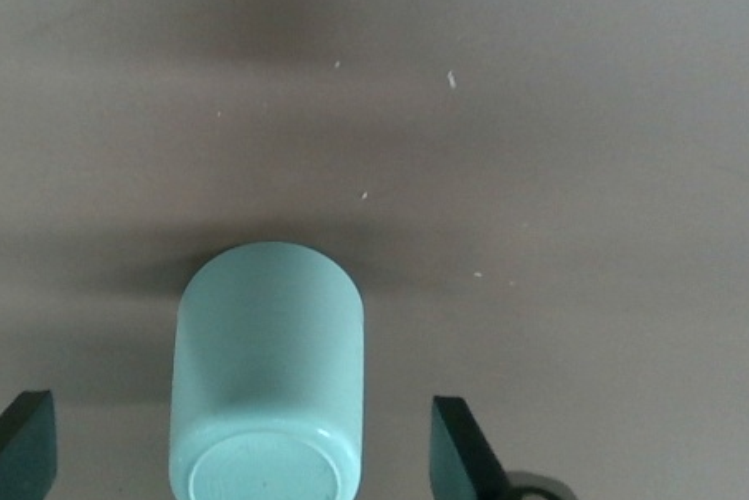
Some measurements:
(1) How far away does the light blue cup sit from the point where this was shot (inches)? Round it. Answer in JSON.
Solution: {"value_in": 7}
